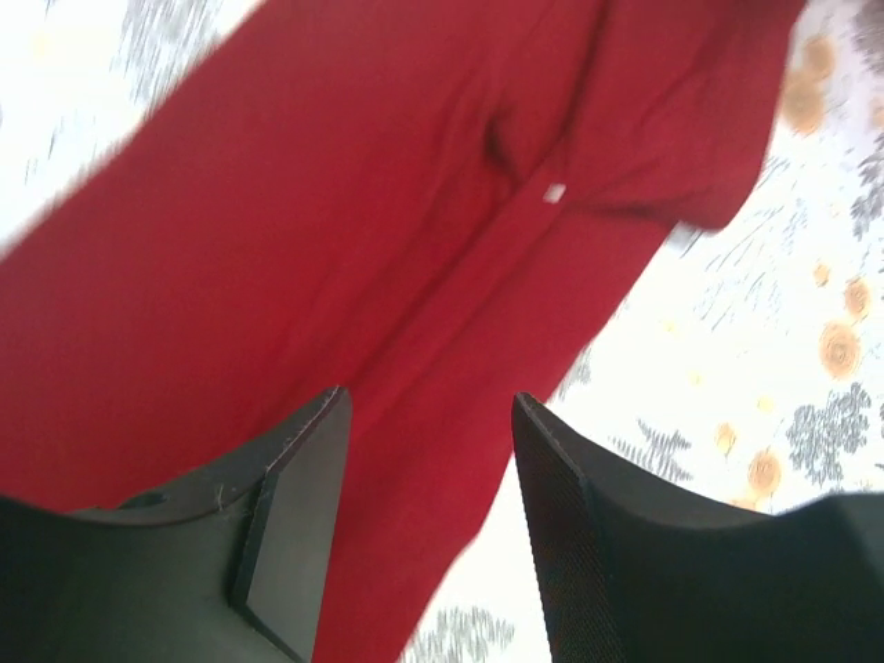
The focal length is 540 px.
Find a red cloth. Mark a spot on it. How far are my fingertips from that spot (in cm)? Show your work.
Where the fingertips would meet: at (426, 402), depth ~ 14.9 cm
Red cloth: at (326, 217), depth ~ 25.5 cm
Ahead = object depth - fingertip depth = 25.5 - 14.9 = 10.6 cm
Right of the fingertips ~ -4.8 cm
Down from the fingertips ~ -7.4 cm
Distance = sqrt(ahead**2 + right**2 + down**2) = sqrt(10.6**2 + (-4.8)**2 + (-7.4)**2) = 13.8 cm
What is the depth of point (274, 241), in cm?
24.7
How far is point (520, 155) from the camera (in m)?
0.285
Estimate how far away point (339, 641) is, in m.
0.246
